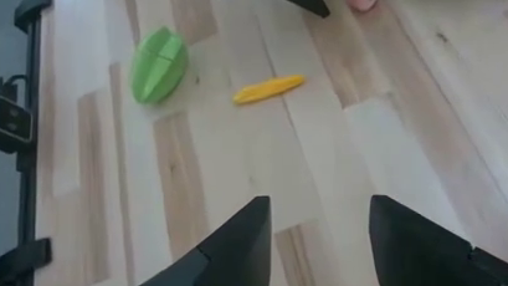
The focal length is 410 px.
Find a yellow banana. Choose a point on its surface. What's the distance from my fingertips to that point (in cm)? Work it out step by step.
Where the fingertips would meet: at (323, 211), depth: about 10.9 cm
Yellow banana: at (263, 90), depth: about 37.2 cm
Ahead = object depth - fingertip depth = 37.2 - 10.9 = 26.3 cm
Right of the fingertips: about -2.9 cm
Down from the fingertips: about -6.6 cm
Distance = sqrt(ahead^2 + right^2 + down^2) = sqrt(26.3^2 + (-2.9)^2 + (-6.6)^2) = 27.3 cm
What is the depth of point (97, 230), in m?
0.370
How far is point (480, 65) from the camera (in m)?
0.326
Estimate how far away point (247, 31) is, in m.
0.417
